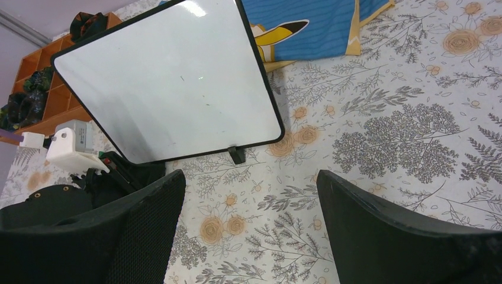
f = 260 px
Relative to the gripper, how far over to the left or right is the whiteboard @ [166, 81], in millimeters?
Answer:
117mm to the left, more or less.
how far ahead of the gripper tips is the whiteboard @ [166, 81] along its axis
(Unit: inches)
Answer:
8.1in.
